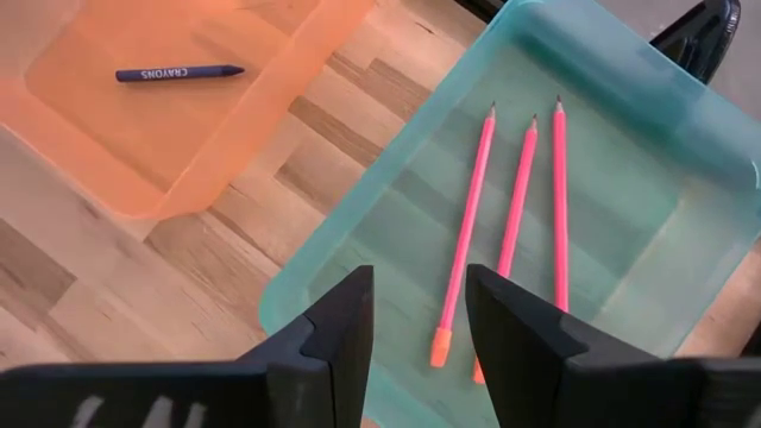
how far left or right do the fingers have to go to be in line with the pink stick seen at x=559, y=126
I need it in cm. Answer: right 11.0 centimeters
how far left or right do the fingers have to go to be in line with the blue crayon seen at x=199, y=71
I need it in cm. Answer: left 14.5 centimeters
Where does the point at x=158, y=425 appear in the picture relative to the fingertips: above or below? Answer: below
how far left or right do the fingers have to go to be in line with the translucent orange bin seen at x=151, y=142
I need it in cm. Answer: left 17.9 centimeters
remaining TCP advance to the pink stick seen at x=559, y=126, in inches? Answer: 7.2 inches
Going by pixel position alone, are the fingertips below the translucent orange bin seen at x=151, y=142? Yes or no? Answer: yes
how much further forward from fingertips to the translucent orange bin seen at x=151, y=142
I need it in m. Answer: 0.176 meters
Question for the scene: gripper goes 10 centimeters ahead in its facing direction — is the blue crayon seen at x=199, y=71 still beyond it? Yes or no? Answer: yes
